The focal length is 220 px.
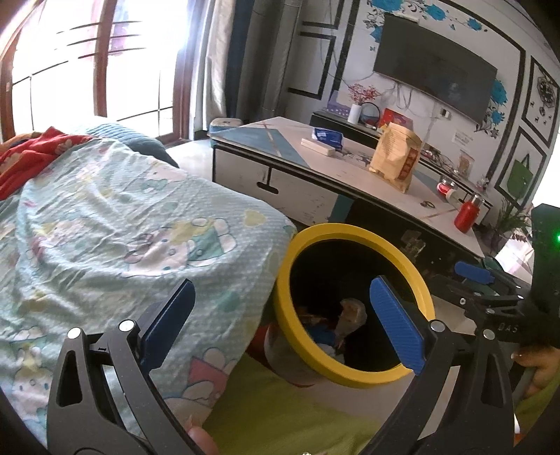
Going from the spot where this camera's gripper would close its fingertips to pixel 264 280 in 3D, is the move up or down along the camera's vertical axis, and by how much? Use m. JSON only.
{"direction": "down", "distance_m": 0.023}

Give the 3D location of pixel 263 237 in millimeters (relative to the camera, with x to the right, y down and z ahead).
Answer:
(-20, 17, 250)

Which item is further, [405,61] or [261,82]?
[261,82]

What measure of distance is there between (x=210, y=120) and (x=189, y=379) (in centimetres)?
209.7

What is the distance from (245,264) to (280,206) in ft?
2.395

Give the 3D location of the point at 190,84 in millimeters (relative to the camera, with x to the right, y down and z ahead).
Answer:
(-842, -1294, 1583)

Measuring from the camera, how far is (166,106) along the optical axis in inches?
63.14

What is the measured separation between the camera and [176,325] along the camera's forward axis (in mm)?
81

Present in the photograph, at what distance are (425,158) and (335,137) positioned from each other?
1.154 meters

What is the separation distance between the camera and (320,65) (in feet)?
6.137

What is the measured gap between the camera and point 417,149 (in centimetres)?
69.1

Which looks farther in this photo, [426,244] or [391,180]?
[391,180]

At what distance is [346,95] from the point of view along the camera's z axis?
192.5 centimetres

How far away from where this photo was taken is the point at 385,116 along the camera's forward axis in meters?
1.807

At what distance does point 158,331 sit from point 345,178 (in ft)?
2.605

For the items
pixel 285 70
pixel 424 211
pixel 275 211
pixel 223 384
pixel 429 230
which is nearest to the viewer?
pixel 223 384

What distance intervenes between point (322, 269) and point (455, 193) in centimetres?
101.0

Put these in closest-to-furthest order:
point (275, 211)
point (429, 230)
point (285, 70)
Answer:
point (275, 211) → point (429, 230) → point (285, 70)

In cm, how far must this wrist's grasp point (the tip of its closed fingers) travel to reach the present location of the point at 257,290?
8.1

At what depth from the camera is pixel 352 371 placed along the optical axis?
180 mm

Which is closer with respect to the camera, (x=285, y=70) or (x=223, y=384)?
(x=223, y=384)

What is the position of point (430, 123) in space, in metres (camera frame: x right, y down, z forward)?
(1.500, -0.996, 1.599)

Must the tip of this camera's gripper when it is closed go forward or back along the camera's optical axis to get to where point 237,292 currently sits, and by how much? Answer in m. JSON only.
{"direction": "forward", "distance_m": 0.058}

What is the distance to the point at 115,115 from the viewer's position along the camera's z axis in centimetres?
119.9

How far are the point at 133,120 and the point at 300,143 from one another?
150.6 centimetres

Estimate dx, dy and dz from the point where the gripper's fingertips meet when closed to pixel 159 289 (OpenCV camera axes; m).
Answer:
(-0.105, 0.024, 0.030)

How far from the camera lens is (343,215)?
0.803 metres
